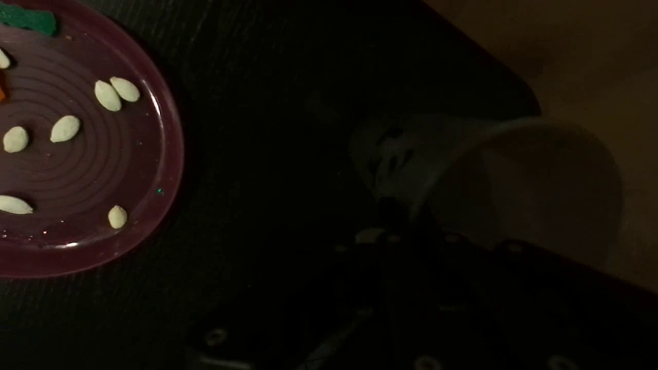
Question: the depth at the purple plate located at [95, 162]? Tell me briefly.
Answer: The purple plate located at [95, 162] appears at a camera distance of 0.260 m.

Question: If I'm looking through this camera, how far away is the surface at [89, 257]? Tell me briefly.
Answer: From the lens, the surface at [89, 257] is about 0.269 m away.

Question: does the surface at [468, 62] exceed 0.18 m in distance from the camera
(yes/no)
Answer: yes

